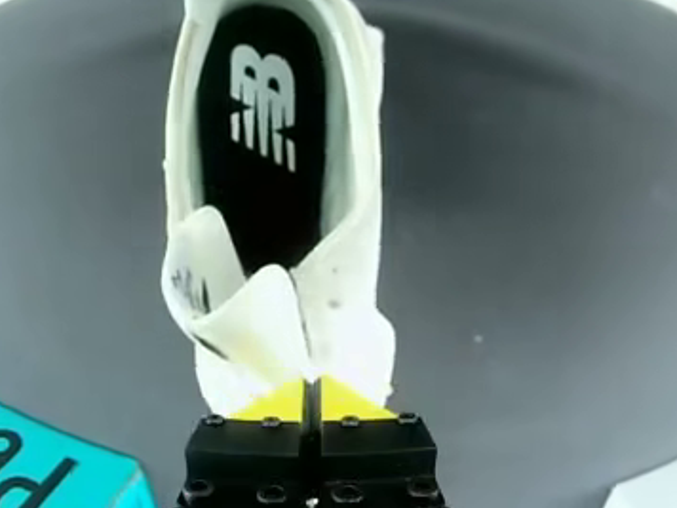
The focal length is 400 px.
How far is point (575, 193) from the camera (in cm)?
21.0
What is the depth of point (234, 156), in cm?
18.2
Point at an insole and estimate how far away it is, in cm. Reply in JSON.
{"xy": [261, 92], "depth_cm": 17.7}
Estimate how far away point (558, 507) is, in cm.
24.7
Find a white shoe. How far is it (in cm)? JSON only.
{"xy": [272, 134], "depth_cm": 18.3}
